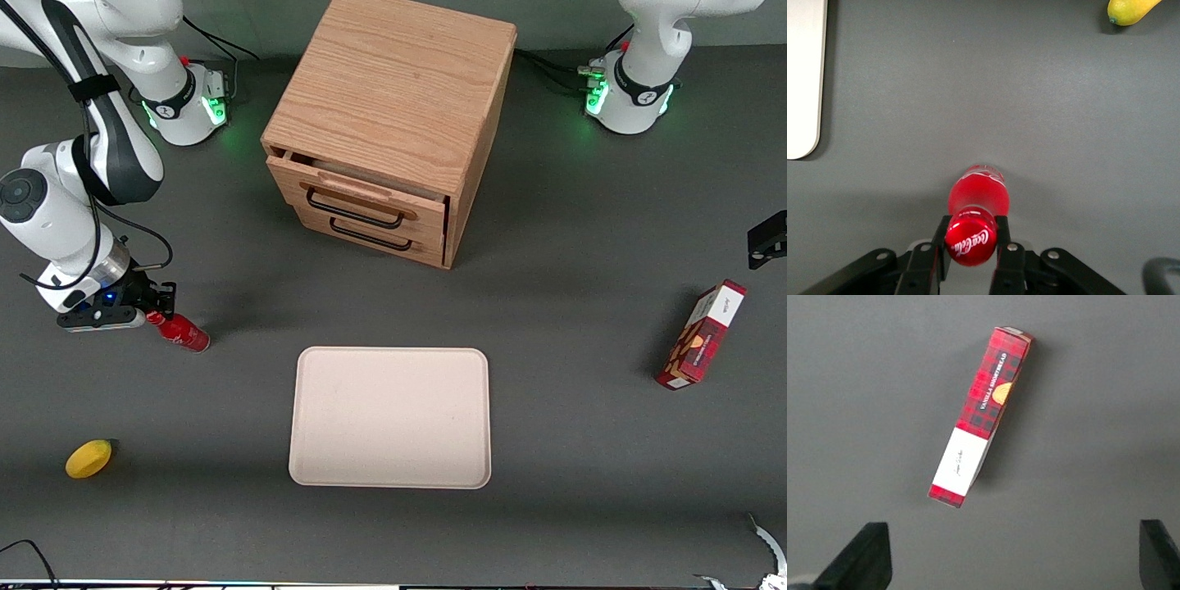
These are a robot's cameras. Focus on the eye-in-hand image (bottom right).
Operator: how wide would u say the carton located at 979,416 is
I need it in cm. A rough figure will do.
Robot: Roughly 4 centimeters
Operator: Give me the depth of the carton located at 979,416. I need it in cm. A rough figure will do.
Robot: Roughly 48 centimeters
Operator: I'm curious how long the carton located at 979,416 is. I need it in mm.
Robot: Roughly 218 millimeters
